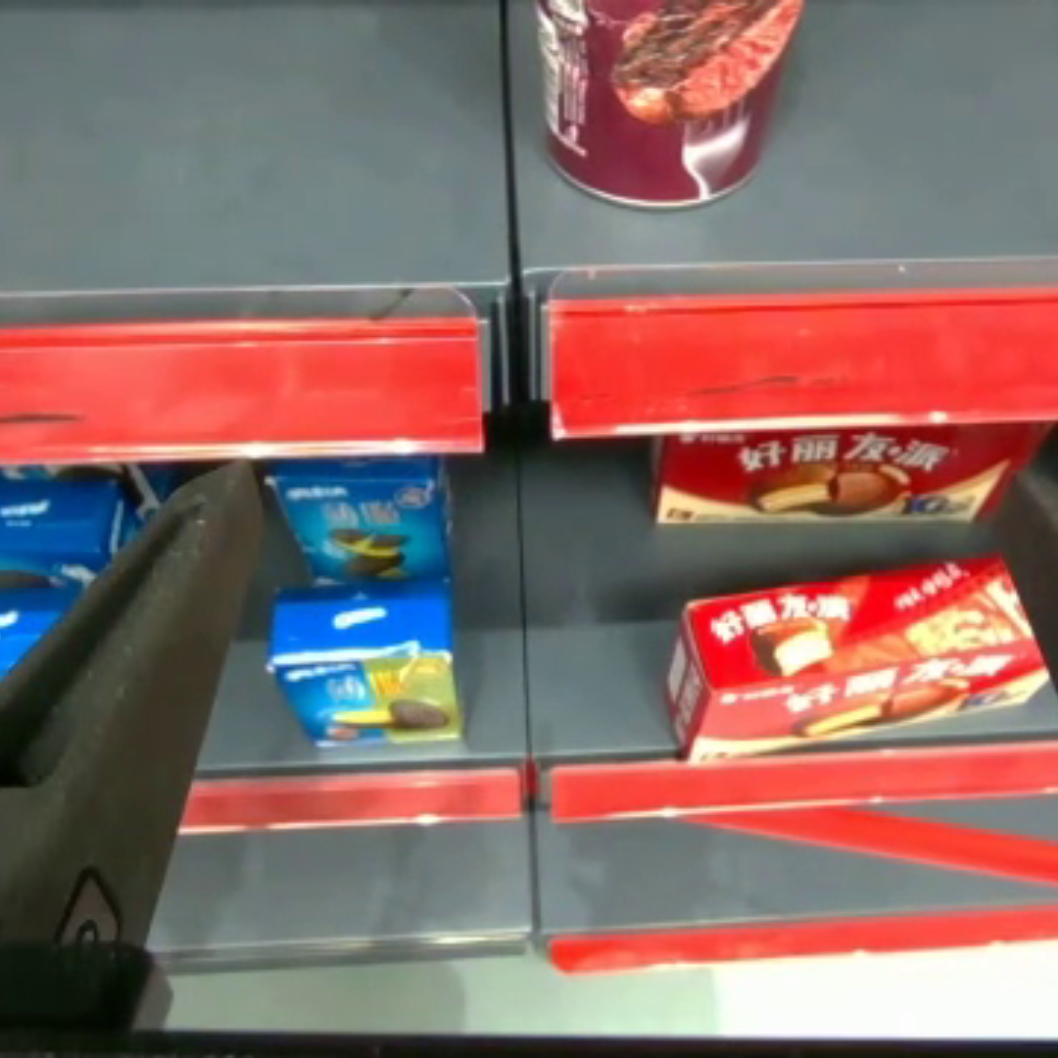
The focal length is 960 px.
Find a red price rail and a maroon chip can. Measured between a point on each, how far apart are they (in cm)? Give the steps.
Red price rail: pixel (89, 377), depth ~ 29.2 cm
Maroon chip can: pixel (659, 63), depth ~ 29.0 cm
Gap in the image plane ~ 19.9 cm
Depth gap = 29.2 - 29.0 = 0.2 cm
Straight-line distance = sqrt(gap in the image plane**2 + depth gap**2) = sqrt(19.9**2 + 0.2**2) = 19.9 cm
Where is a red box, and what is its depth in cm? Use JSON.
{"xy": [836, 659], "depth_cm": 55.6}
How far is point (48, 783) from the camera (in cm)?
7.6
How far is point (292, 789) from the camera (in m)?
0.60
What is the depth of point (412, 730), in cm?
60.3
